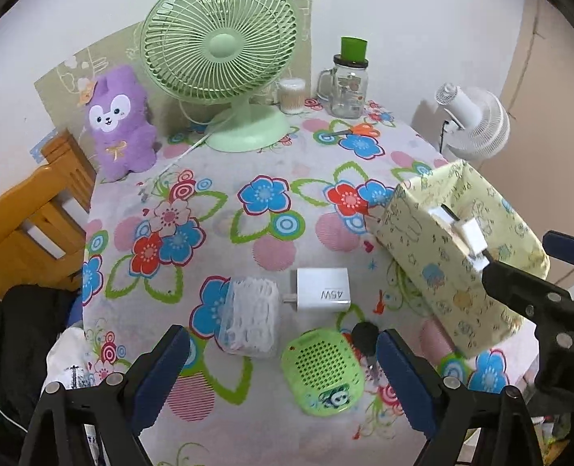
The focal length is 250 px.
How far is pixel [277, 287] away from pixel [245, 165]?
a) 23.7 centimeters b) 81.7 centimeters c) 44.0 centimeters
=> a)
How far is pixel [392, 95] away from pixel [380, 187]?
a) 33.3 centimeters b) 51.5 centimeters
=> b)
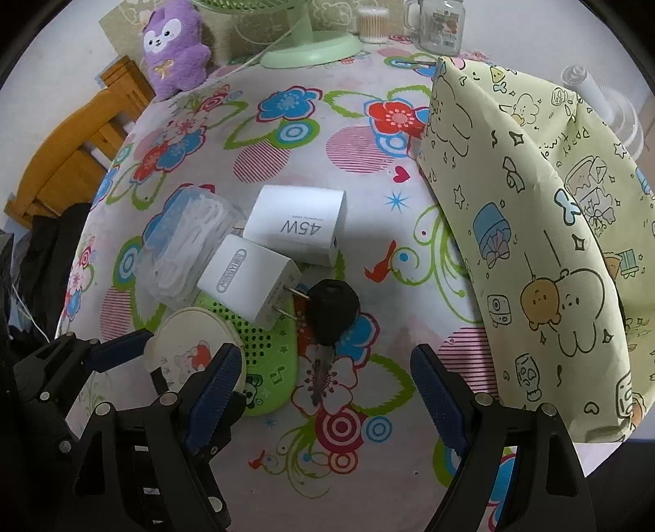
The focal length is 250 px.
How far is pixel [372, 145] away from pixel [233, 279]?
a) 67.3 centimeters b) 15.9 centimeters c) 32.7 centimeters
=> b)
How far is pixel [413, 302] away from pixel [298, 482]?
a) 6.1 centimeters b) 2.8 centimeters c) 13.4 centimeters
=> c)
